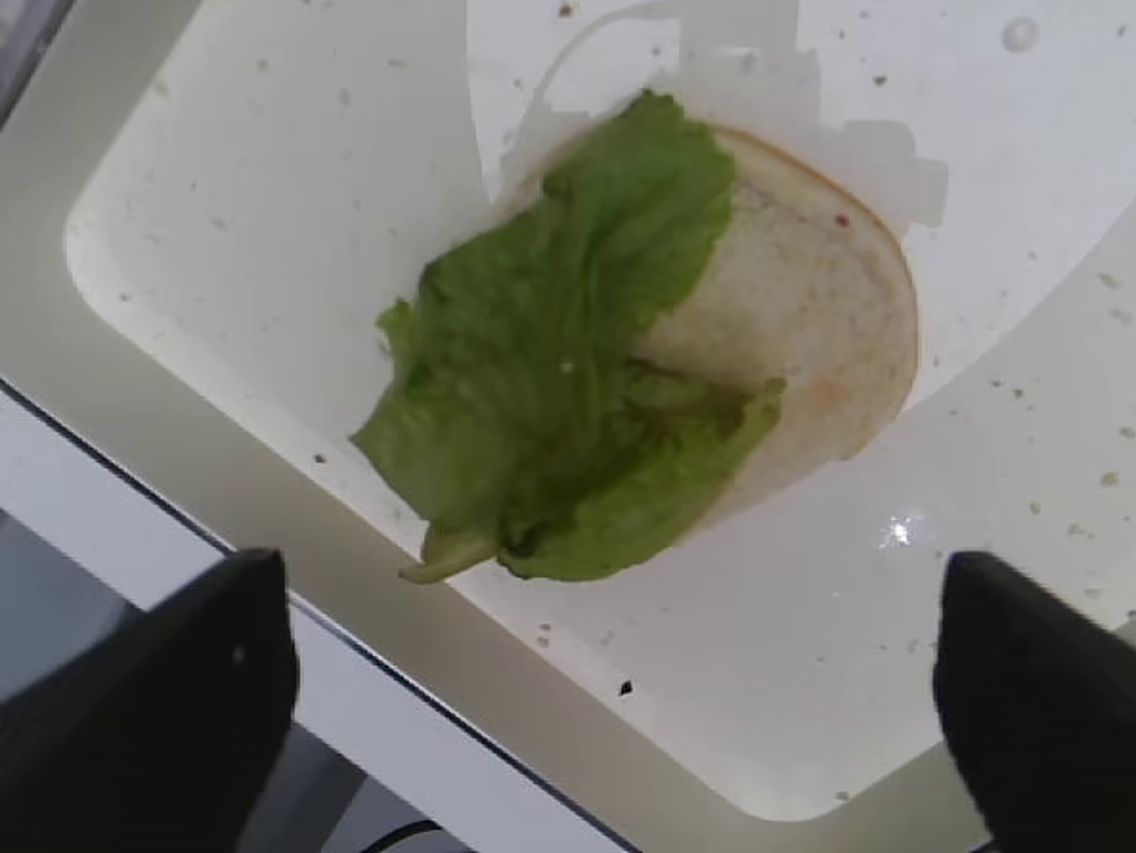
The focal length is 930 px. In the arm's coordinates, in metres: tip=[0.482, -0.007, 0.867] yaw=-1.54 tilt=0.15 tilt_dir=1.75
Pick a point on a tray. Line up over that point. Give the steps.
Tray: at (230, 481)
Spot straight below the gripper: (662, 418)
Offset right in the picture ~ -0.098 m
Offset up in the picture ~ -0.031 m
Picture right, in the arm's axes = (cos(yaw), sin(yaw)) = (cos(-1.54), sin(-1.54)) = (0.031, -1.000)
Picture up, in the arm's axes = (-sin(yaw), cos(yaw)) = (1.000, 0.031)
Move = offset right * picture right + offset up * picture up = -0.098 * (0.031, -1.000) + (-0.031) * (1.000, 0.031) = (-0.034, 0.097) m
New position = tip + move = (0.482, -0.007) + (-0.034, 0.097) = (0.448, 0.090) m
Distance to move = sqrt((-0.034)**2 + 0.097**2) = 0.103 m
Lined up to begin with (within 0.02 m)? 0.103 >= 0.02, so no
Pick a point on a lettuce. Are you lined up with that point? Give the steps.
Lettuce: at (557, 396)
Spot straight below the gripper: (662, 418)
Offset right in the picture ~ -0.019 m
Offset up in the picture ~ 0.005 m
Picture right, in the arm's axes = (cos(yaw), sin(yaw)) = (cos(-1.54), sin(-1.54)) = (0.031, -1.000)
Picture up, in the arm's axes = (-sin(yaw), cos(yaw)) = (1.000, 0.031)
Move = offset right * picture right + offset up * picture up = -0.019 * (0.031, -1.000) + 0.005 * (1.000, 0.031) = (0.004, 0.019) m
New position = tip + move = (0.482, -0.007) + (0.004, 0.019) = (0.486, 0.012) m
Distance to move = sqrt(0.004**2 + 0.019**2) = 0.019 m
Lined up (within 0.02 m)? 0.019 < 0.02, so yes
